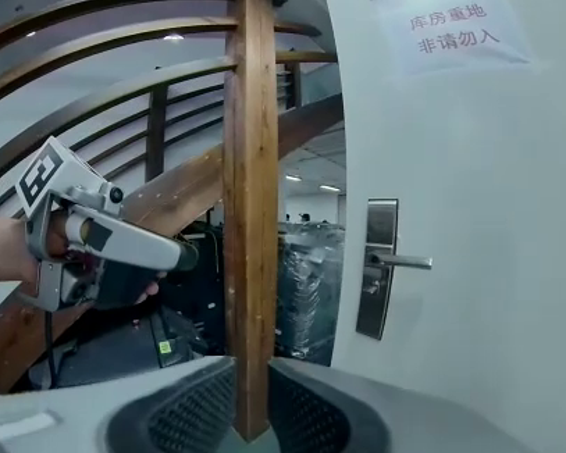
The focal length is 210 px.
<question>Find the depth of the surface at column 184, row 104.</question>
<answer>192.7 centimeters</answer>
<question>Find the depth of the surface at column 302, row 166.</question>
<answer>387.6 centimeters</answer>
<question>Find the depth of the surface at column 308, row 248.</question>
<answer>114.5 centimeters</answer>
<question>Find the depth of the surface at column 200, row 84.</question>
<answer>204.9 centimeters</answer>
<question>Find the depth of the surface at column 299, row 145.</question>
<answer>113.1 centimeters</answer>
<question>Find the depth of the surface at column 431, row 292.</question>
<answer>38.6 centimeters</answer>
